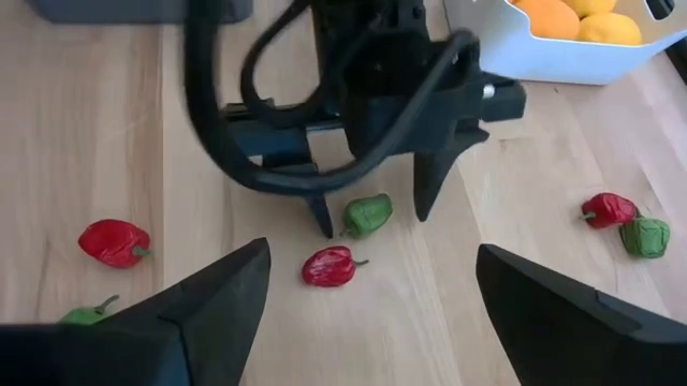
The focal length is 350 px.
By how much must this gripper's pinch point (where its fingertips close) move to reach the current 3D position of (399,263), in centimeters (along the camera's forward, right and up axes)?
(14.8, 3.0, -3.1)

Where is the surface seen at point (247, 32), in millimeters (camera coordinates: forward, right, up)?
(313, -88, 147)

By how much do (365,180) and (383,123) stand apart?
12.7cm

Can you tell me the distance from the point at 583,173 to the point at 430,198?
17.3 centimetres

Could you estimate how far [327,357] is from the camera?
0.227 metres

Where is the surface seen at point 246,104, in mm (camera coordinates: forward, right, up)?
(200, -56, 52)

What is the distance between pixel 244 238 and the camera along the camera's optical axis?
24.6cm

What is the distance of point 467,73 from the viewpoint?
0.507 feet

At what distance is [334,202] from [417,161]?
6.9 centimetres

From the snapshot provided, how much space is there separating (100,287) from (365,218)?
178 mm

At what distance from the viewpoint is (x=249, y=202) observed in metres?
0.256

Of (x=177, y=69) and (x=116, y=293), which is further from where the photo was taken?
(x=177, y=69)

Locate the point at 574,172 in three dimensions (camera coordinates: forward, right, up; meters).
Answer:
(0.313, 0.208, 0.021)

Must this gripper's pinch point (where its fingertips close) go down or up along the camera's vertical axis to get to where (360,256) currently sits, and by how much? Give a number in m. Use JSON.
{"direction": "down", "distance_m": 0.026}

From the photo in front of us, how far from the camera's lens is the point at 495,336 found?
0.249 meters

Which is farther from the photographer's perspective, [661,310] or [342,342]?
[661,310]

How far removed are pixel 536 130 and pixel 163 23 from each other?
0.348 metres

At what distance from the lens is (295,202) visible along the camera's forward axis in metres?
0.262

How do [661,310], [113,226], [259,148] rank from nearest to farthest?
1. [259,148]
2. [113,226]
3. [661,310]

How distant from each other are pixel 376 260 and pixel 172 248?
142 mm

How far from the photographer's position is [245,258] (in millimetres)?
87

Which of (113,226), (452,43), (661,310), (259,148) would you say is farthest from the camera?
(661,310)

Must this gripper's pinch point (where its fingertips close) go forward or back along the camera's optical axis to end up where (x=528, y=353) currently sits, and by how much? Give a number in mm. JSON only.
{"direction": "back", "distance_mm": 27}

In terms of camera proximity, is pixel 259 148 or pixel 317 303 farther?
pixel 317 303

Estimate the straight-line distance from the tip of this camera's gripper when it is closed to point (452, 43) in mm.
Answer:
104

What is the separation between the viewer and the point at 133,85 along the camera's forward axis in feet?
0.907

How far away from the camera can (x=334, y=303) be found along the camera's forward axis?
240mm
